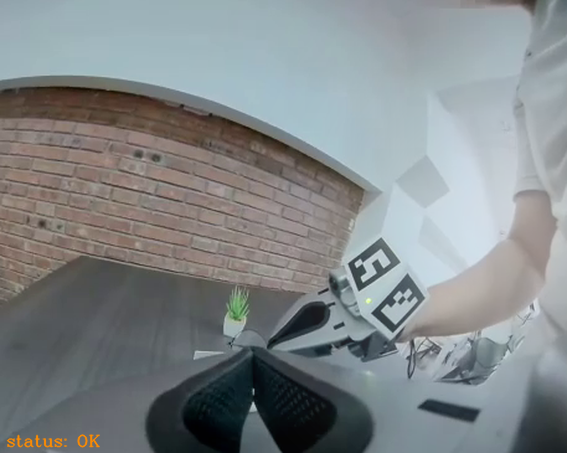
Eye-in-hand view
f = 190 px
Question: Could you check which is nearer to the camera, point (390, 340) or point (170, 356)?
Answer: point (390, 340)

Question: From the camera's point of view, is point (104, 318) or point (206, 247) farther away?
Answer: Point (206, 247) is further.

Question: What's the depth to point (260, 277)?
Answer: Approximately 35.1 inches.

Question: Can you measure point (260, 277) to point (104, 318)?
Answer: It comes to 27.0 inches.

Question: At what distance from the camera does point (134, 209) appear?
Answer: Roughly 24.0 inches from the viewpoint.

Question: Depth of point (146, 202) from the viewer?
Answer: Looks like 24.9 inches.

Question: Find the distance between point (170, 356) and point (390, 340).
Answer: My estimate is 14.8 inches.

